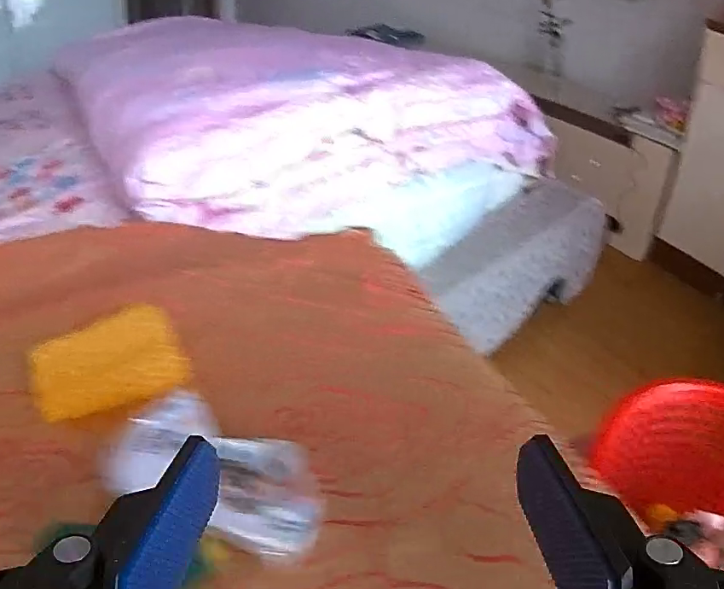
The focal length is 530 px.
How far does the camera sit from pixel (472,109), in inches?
36.7 in, roughly.

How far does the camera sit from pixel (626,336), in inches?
47.6 in, roughly.

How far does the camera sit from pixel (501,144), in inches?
40.2 in, roughly.

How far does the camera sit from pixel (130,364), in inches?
9.6 in, roughly.

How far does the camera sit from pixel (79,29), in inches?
110.0 in, roughly.

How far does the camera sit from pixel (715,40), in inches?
41.1 in, roughly.

